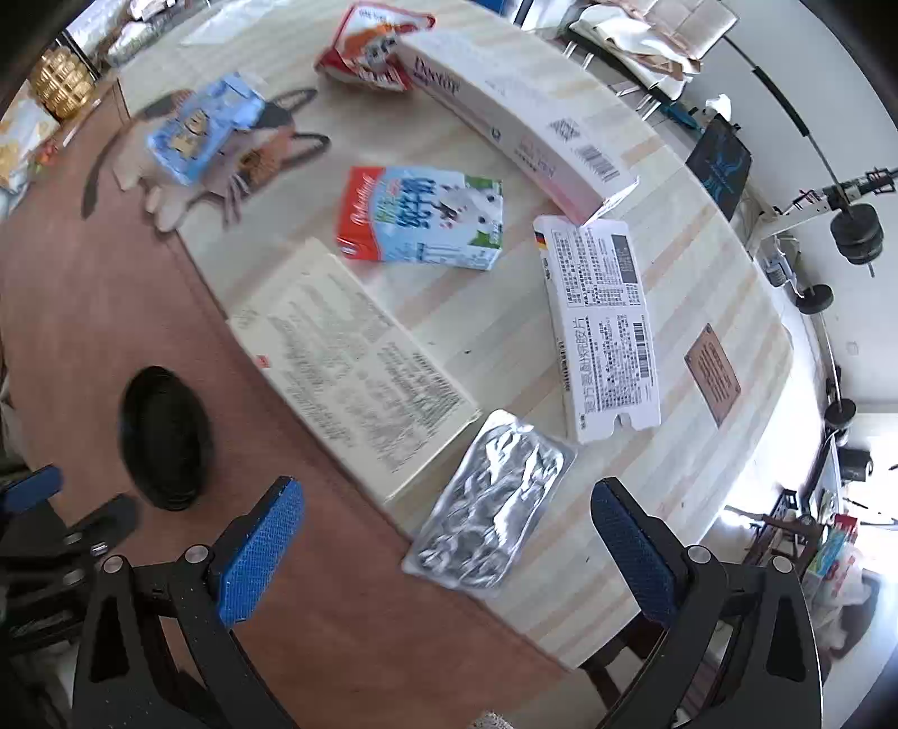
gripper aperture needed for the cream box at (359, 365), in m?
Approximately 0.08 m
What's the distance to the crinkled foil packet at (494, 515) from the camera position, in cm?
Approximately 20 cm
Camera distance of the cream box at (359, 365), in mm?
Approximately 191 mm
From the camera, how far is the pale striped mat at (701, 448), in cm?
Approximately 23 cm
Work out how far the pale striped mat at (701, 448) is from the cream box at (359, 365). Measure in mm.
Approximately 272 mm
